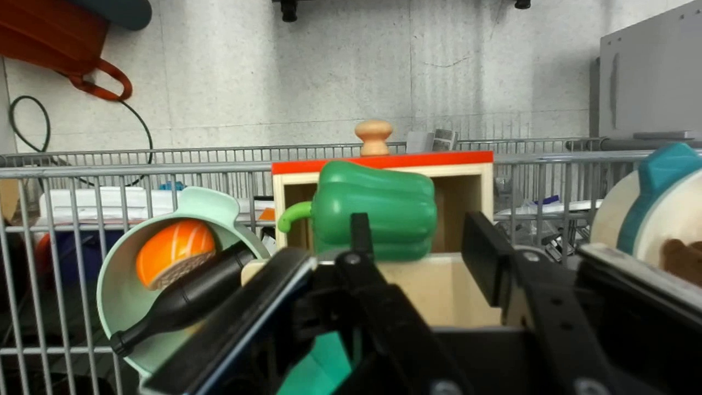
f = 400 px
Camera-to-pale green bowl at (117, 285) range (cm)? 27.7 cm.
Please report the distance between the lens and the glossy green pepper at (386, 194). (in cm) 18.1 cm.
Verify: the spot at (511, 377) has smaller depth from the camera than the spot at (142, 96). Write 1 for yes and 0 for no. 1
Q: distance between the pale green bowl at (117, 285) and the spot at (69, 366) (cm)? 11.6 cm.
